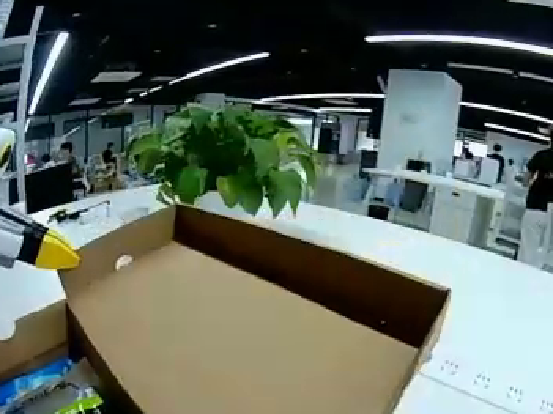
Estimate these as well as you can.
<question>Along the viewing direction, how far away is the plant at (x=224, y=158)? Tell me briefly.</question>
<answer>Close to 23 in.</answer>
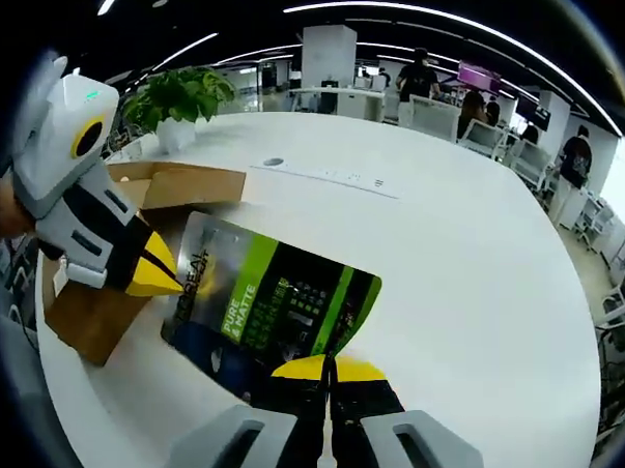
<question>Along the viewing direction, how far away is the spot at (x=450, y=176)? Tell me briefly.</question>
<answer>Close to 16 in.</answer>
